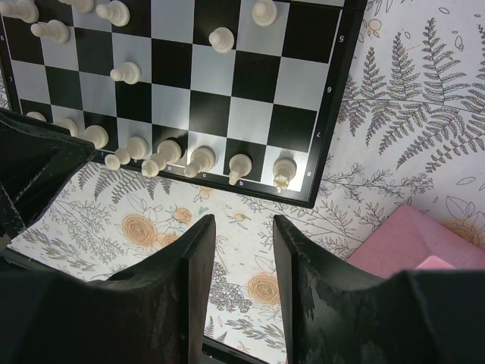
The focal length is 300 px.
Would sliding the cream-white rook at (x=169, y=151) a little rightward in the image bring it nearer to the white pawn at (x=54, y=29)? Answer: no
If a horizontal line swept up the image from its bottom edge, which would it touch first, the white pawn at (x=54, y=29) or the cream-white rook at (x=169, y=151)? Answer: the cream-white rook
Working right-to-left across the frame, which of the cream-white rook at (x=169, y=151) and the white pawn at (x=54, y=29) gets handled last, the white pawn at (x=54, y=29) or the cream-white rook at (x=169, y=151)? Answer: the white pawn
